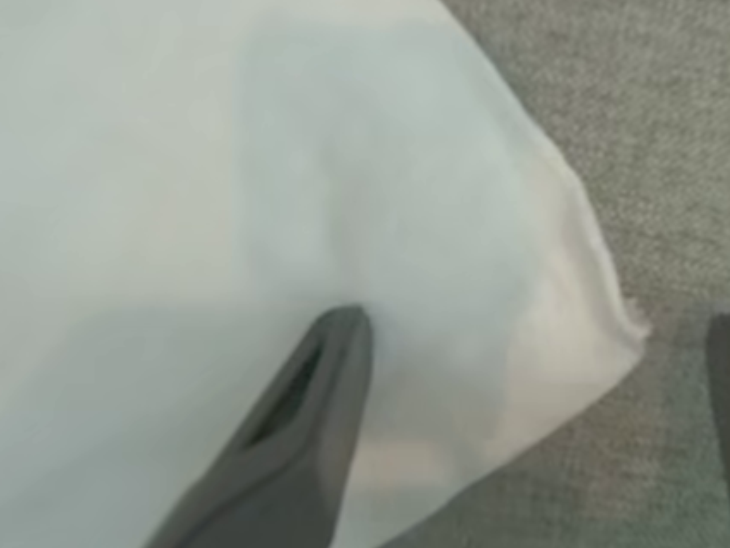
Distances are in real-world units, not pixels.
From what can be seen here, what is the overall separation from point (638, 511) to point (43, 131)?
8.7 cm

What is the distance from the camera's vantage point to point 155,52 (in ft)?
0.329

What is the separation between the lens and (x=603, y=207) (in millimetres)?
101

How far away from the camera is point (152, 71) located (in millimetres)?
100

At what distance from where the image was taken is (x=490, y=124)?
10.0 centimetres

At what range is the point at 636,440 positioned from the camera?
0.106 metres

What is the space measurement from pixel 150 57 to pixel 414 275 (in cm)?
3.9

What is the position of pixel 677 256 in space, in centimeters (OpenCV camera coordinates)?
(3.9, -0.2, 10.1)

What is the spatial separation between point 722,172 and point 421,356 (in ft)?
0.145

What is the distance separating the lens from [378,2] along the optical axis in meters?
0.099

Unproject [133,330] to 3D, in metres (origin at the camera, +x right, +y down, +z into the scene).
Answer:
(-0.027, 0.007, 0.106)

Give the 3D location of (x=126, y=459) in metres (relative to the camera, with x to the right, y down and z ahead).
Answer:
(-0.029, 0.023, 0.110)

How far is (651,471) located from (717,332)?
22mm

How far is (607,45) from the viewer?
9.8cm

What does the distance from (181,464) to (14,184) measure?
0.038 metres

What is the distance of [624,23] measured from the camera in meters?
0.097

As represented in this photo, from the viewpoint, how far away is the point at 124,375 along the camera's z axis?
107 mm
